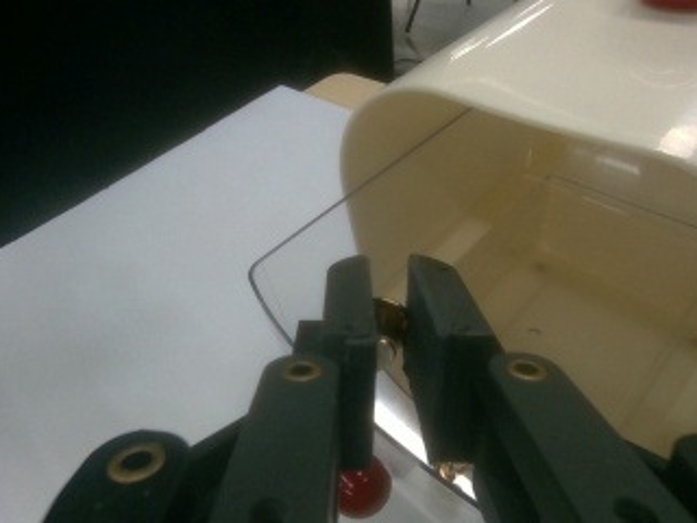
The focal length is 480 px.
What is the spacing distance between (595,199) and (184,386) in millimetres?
280

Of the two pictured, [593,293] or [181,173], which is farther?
[181,173]

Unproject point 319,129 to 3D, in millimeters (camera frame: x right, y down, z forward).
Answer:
(-32, -144, 518)

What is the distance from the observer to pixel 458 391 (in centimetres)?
7.6

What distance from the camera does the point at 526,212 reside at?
27.3 centimetres

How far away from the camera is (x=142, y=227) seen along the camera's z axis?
0.443 m

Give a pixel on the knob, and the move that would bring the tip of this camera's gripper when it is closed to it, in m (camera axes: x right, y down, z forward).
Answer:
(364, 487), offset (-0.004, 0.049, 0.004)

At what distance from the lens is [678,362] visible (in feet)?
0.862

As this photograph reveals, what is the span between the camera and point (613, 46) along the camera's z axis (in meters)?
0.114

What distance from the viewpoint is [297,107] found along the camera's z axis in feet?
1.827

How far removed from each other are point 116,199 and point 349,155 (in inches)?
16.03

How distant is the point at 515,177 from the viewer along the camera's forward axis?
0.242 metres

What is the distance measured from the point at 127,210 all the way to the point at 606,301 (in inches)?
16.58

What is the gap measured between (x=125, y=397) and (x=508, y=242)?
27.0cm

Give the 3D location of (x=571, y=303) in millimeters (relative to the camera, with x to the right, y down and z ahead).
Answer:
(139, 27, 296)

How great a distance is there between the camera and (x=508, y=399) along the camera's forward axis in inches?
2.47

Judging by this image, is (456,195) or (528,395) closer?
(528,395)

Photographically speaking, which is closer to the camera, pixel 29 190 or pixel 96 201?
pixel 96 201
